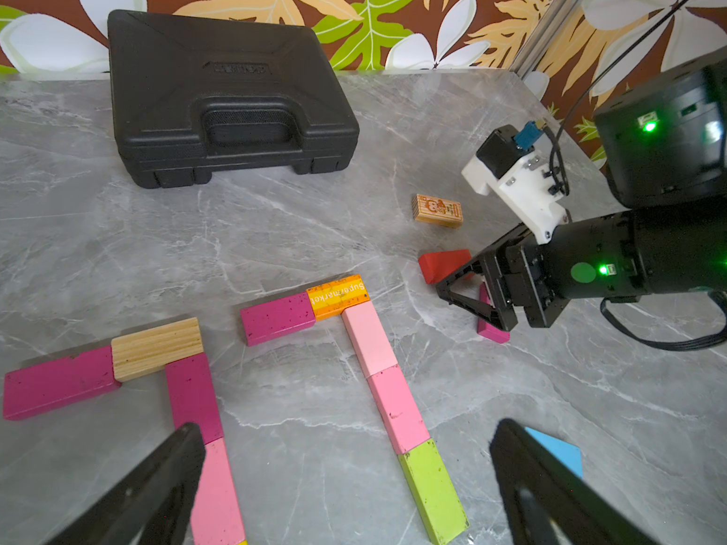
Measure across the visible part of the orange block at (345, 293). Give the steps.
Real span ≈ 5.5 cm
Edges: (311, 305), (365, 287)
Span in pixels = √((365 − 311)² + (305 − 287)²) = 57 px
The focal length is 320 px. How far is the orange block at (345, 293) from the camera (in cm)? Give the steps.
Distance from the camera = focal length × real span / span in pixels = 320 × 5.5 / 57 = 30.9 cm
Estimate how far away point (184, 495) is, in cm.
8.6
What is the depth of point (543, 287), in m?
0.247
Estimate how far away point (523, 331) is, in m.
0.352
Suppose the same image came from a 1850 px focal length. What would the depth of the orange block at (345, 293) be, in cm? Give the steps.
Distance from the camera = focal length × real span / span in pixels = 1850 × 5.5 / 57 = 178.5 cm
